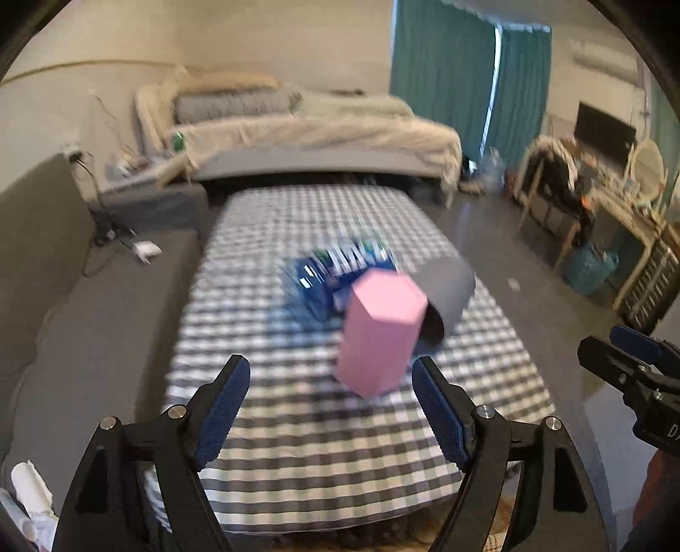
- Please check if the pink hexagonal cup's width goes beyond 80 millimeters. (Y/N)
- N.
